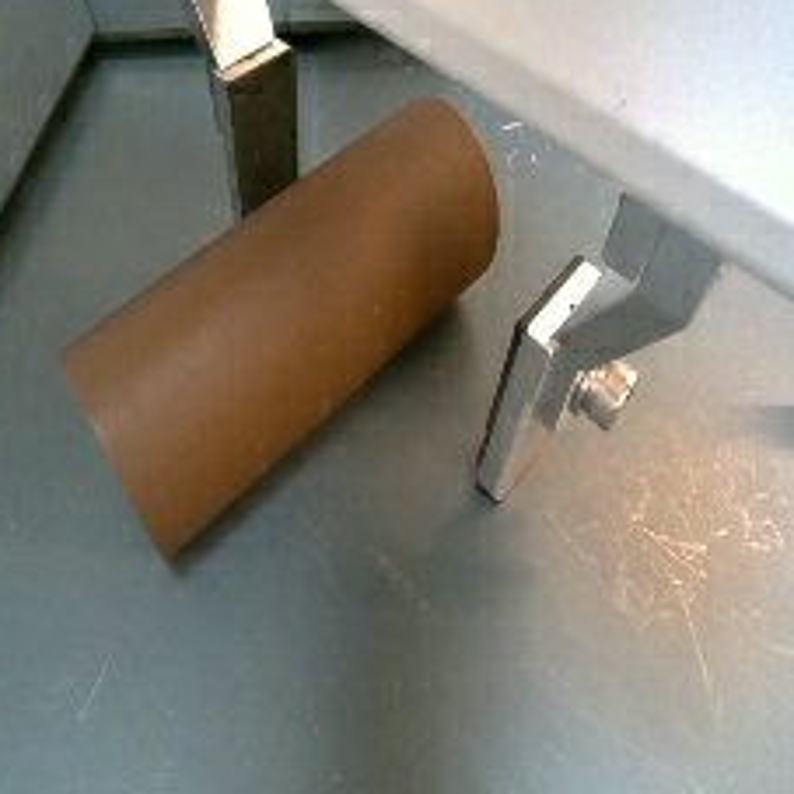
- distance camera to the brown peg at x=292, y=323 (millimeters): 113
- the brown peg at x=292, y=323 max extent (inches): 4
